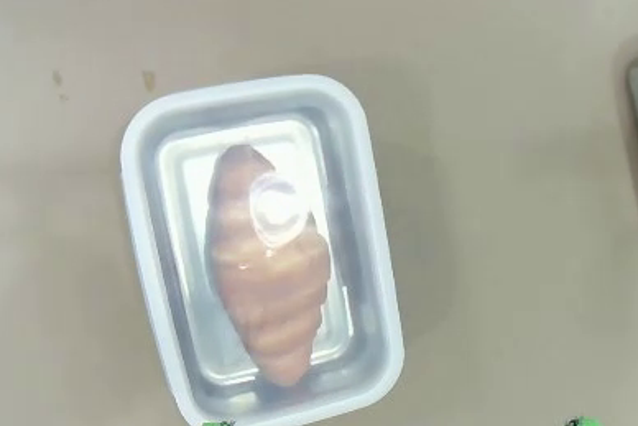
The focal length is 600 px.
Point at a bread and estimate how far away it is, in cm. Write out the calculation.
Location: (270, 257)
Edges: (218, 160), (312, 348)
Size in the image = √((312 − 218)² + (348 − 160)²) = 210 px
True size ≈ 13.4 cm
Depth = focal length × true size ÷ size in the image = 600 × 13.4 ÷ 210 = 38.3 cm
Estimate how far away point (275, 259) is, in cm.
36.8
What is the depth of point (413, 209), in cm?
39.8
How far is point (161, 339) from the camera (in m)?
0.333
